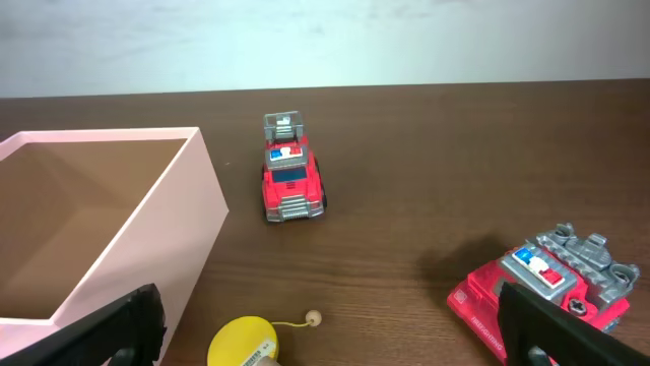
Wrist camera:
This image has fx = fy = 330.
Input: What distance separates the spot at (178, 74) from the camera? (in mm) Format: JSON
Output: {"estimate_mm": 632}
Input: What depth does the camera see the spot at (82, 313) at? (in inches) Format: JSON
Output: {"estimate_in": 6.7}
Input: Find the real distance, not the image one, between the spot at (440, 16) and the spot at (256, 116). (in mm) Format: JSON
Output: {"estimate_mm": 337}
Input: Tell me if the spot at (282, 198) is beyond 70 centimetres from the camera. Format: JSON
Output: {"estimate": false}
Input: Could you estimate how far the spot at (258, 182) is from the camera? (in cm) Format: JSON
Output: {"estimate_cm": 39.7}
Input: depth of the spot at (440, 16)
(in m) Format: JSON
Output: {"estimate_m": 0.528}
